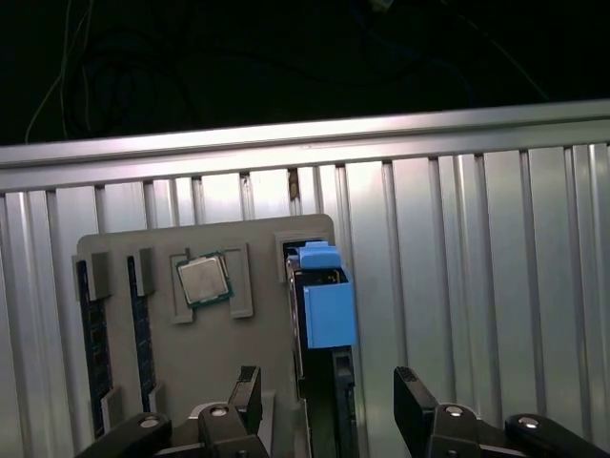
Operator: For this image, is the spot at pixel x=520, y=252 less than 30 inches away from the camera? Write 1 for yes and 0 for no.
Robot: 1
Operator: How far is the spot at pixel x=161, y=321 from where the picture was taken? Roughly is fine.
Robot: 12 inches
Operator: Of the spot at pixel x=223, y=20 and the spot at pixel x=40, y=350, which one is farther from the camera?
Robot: The spot at pixel x=223, y=20
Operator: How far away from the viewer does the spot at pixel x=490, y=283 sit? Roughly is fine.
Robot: 13 inches
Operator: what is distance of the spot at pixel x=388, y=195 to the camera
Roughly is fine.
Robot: 13 inches
